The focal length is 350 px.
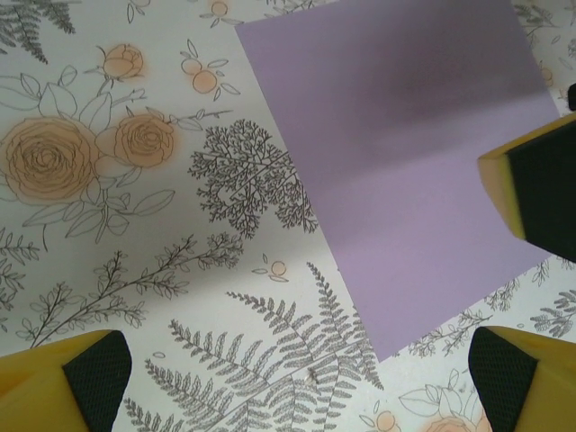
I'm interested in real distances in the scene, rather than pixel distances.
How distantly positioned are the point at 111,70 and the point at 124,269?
9.6 cm

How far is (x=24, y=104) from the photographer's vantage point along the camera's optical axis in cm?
15.6

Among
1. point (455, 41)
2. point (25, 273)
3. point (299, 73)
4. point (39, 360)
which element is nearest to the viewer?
point (39, 360)

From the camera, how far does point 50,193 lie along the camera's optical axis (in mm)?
155

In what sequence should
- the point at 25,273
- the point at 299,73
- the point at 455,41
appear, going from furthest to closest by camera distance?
the point at 455,41 > the point at 299,73 > the point at 25,273

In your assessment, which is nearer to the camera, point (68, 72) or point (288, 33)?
point (68, 72)

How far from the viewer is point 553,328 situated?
0.221 metres

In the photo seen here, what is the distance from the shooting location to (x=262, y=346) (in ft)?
0.564

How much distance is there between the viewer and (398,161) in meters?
0.204

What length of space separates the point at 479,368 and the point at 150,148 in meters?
0.158

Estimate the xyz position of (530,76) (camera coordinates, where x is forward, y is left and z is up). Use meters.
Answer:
(0.240, -0.166, 0.097)

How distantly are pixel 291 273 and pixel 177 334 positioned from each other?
6.1 cm

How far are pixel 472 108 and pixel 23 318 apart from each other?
0.266 metres

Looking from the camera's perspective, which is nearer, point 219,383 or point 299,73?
point 219,383

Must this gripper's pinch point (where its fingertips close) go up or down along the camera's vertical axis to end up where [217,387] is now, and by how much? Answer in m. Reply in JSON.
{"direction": "down", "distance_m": 0.046}

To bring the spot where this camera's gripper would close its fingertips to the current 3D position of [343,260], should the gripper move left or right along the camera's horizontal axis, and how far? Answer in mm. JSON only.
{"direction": "right", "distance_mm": 26}

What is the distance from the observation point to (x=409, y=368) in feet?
0.628

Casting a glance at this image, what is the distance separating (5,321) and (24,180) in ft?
0.199

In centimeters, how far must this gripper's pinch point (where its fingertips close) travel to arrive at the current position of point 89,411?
5.0

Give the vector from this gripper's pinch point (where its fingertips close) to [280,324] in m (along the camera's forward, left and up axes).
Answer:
(0.082, 0.007, -0.020)

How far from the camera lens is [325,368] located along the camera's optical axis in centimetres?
17.9

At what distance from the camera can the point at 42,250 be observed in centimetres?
15.2

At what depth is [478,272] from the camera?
0.210 m

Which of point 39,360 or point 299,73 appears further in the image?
point 299,73

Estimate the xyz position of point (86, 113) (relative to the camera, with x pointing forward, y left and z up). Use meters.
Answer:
(0.163, 0.096, 0.048)

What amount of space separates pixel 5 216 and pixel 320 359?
159mm

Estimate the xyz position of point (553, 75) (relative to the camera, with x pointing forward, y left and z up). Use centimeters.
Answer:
(24.6, -18.6, 10.0)
